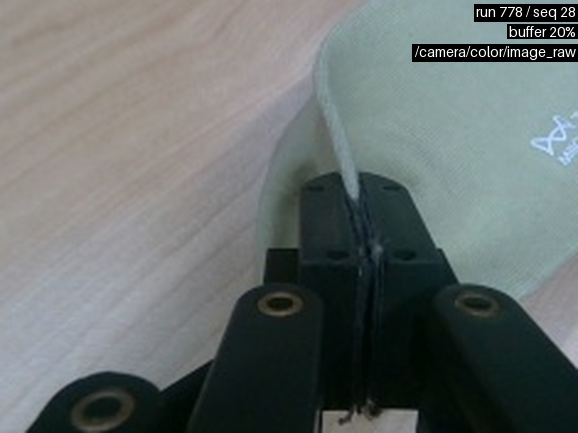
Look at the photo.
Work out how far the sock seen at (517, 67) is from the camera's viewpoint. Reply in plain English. Maybe 5.1 in.
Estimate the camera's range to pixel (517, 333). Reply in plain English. That's 2.7 in.
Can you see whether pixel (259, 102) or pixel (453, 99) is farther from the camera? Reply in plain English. Pixel (259, 102), it's more distant.
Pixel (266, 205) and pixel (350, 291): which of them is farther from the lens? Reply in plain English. That's pixel (266, 205).
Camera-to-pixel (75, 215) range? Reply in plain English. Estimated at 6.4 in.
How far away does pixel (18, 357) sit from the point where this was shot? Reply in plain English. It's about 5.8 in away.
